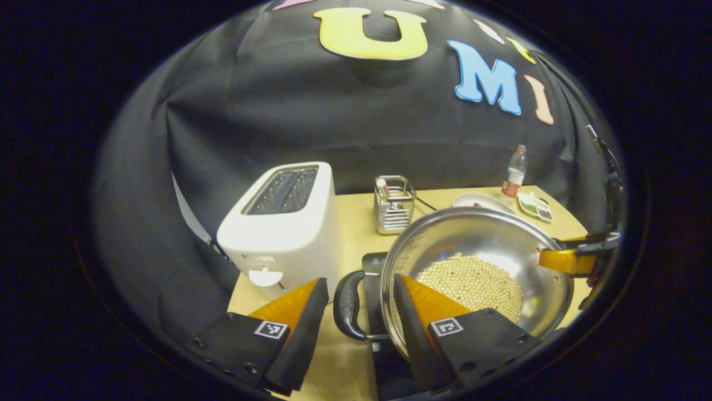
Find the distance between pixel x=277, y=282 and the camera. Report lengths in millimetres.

It's roughly 151 mm from the lens.

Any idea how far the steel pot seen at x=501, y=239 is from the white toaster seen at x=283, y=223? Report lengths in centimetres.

About 31.4 cm apart.

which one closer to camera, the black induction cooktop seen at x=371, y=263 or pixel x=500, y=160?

The black induction cooktop seen at x=371, y=263 is closest.

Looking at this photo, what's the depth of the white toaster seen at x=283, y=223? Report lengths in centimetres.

17.2 cm, roughly.

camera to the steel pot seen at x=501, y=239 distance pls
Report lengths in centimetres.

21.0 cm from the camera.

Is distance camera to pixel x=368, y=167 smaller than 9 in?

no

